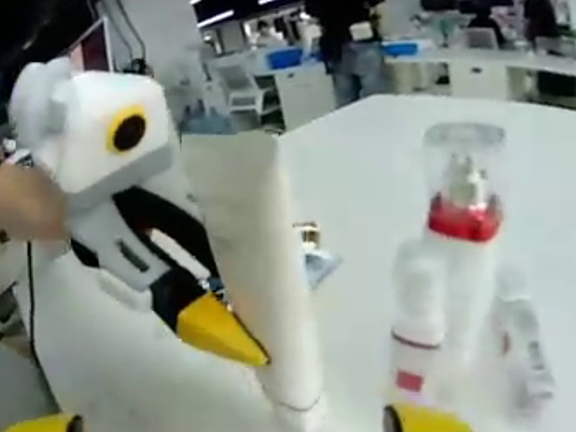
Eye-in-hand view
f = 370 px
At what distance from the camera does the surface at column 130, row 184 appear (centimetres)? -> 19.6 cm
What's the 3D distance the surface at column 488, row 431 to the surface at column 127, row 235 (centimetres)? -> 24.9 cm
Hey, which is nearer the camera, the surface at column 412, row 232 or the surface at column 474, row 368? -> the surface at column 474, row 368
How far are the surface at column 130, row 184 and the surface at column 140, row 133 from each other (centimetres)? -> 3.4 cm
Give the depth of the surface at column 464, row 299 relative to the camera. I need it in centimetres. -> 17.5 cm
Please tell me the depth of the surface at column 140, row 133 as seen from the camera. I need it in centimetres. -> 17.8 cm
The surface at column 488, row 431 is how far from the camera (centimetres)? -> 17.3 cm
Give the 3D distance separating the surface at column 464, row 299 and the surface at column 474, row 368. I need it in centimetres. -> 8.8 cm
